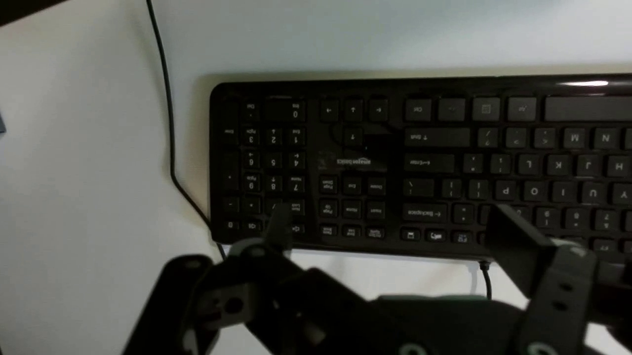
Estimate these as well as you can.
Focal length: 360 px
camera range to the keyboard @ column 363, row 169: 28.4 cm
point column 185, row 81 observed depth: 32.0 cm
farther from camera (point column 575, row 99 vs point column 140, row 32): point column 140, row 32
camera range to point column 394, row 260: 31.1 cm
